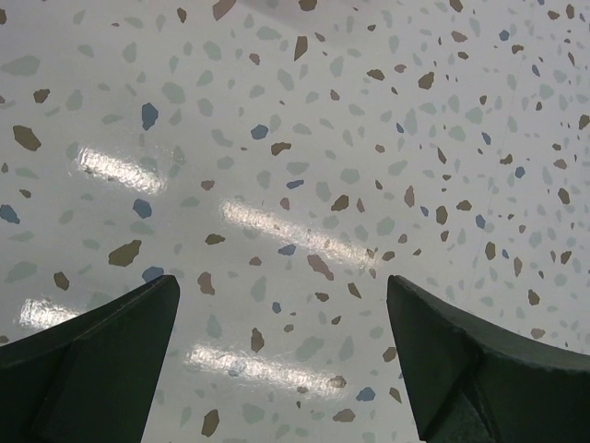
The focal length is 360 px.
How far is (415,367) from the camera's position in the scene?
11.4 cm

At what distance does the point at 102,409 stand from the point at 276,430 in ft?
0.786

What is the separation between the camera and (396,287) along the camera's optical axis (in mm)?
134

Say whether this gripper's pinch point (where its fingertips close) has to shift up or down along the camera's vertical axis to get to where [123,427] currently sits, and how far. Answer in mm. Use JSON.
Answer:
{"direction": "down", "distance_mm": 33}

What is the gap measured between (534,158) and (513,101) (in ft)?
0.225

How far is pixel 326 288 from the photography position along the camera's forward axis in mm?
317

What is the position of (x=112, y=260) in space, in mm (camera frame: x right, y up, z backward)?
(-140, -27, -266)

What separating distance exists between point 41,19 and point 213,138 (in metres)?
0.148

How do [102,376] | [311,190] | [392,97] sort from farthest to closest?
[392,97] → [311,190] → [102,376]

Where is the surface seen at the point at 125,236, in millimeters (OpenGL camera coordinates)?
(-132, -9, -270)

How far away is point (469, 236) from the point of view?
36.9cm

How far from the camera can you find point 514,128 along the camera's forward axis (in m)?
0.399

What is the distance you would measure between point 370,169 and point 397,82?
9.6 cm

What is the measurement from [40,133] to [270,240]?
18.8cm

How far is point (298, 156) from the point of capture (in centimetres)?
31.7

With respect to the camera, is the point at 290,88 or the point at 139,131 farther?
the point at 290,88

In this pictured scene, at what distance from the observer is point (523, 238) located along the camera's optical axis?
391 mm

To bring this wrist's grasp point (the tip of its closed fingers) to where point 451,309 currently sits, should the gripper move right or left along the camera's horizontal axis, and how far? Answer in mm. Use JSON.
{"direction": "right", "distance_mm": 52}

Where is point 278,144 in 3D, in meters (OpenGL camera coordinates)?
(-0.019, 0.069, -0.313)

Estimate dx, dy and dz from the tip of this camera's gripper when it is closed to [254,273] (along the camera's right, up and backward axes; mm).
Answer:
(-30, -16, -150)

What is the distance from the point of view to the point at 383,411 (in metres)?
0.325

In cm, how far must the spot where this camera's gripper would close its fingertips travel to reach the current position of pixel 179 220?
16.3

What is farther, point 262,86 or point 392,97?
point 392,97

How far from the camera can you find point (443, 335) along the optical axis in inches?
3.59

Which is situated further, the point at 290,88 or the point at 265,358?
the point at 290,88

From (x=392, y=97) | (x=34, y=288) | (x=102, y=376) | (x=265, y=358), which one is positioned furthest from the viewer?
(x=392, y=97)

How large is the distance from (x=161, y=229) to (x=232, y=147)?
88 millimetres
